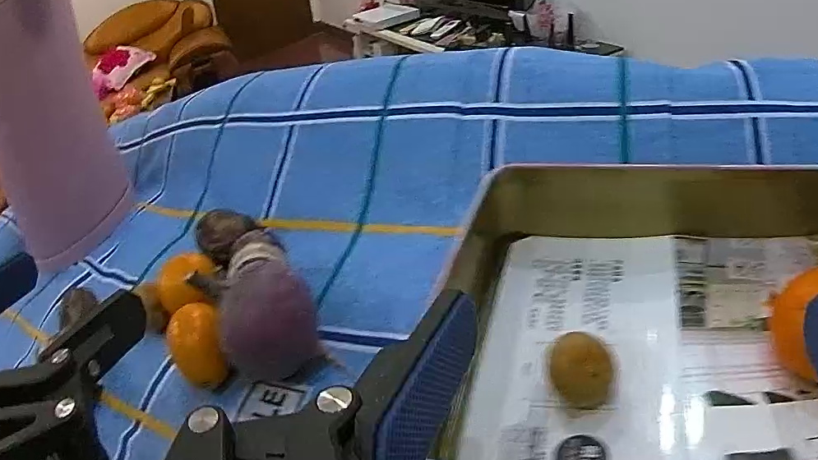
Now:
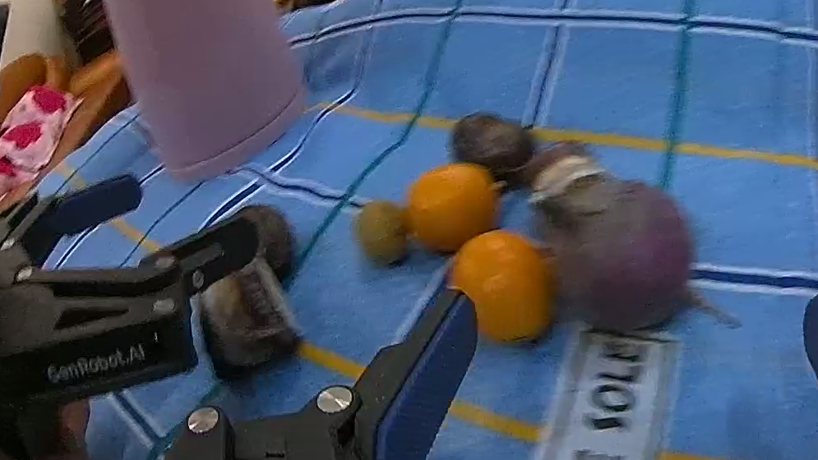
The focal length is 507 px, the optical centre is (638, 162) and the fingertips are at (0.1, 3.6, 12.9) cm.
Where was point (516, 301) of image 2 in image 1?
[200, 357]
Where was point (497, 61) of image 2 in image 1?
[250, 160]
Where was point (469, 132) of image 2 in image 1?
[208, 225]
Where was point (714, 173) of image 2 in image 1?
[384, 249]
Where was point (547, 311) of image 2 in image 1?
[223, 366]
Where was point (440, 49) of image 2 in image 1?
[214, 152]
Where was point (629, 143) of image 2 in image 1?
[328, 227]
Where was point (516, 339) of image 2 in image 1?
[205, 386]
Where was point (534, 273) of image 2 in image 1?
[210, 336]
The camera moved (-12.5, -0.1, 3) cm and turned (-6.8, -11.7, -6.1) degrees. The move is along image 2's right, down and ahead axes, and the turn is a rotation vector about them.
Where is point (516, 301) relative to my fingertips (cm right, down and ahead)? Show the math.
Match in image 1: (200, 357)
Lens distortion: too large to triangulate
Depth ≈ 16.0 cm
Right of the camera ≈ -4.0 cm
Down from the camera ≈ 4.6 cm
Offset = (right, down, depth) − fingertips = (-4.0, 4.6, 16.0) − (0.1, 3.6, 12.9) = (-4.1, 1.0, 3.1) cm
If I closed now, would that point be between the fingertips? no
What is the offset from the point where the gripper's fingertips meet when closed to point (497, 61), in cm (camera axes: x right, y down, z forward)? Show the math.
Match in image 1: (250, 160)
Lens distortion: too large to triangulate
Depth ≈ 30.0 cm
Right of the camera ≈ -8.7 cm
Down from the camera ≈ -6.3 cm
Offset = (right, down, depth) − fingertips = (-8.7, -6.3, 30.0) − (0.1, 3.6, 12.9) = (-8.8, -9.9, 17.1) cm
If I closed now, would that point be between the fingertips? no
